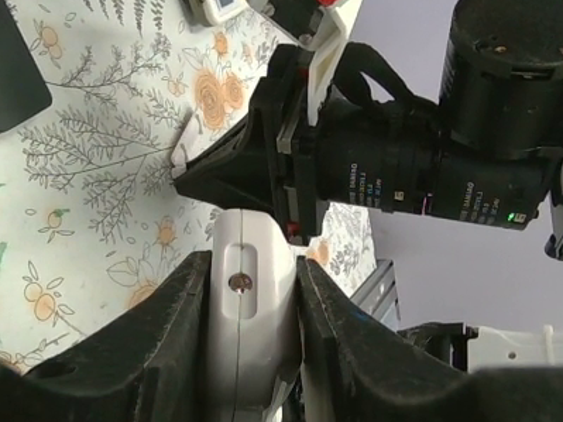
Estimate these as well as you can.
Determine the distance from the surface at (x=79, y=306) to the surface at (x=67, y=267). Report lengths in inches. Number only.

0.8

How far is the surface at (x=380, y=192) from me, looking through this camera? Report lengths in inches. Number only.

11.1

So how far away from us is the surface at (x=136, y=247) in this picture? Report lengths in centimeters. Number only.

32.0

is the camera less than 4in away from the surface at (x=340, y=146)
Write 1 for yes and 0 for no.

0

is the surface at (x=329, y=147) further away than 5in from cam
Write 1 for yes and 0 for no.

1

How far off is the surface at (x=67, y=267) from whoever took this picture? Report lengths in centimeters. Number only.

27.1

